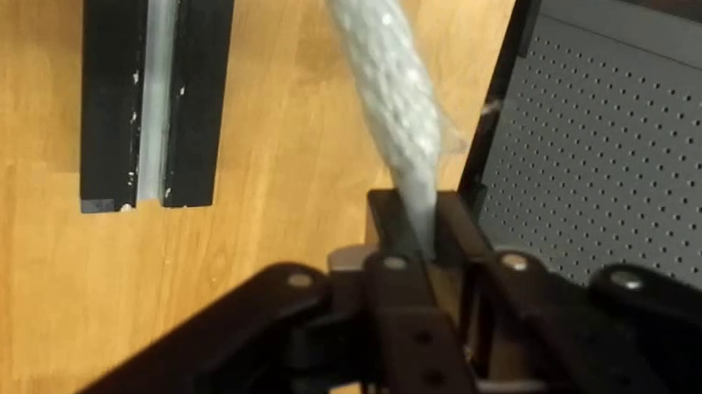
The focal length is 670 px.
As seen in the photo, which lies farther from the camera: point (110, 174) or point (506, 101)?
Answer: point (506, 101)
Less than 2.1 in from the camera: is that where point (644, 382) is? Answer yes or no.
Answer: no
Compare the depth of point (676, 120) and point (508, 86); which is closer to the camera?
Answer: point (676, 120)
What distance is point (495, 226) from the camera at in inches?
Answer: 50.0 in
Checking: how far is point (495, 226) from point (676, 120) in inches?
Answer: 16.3 in
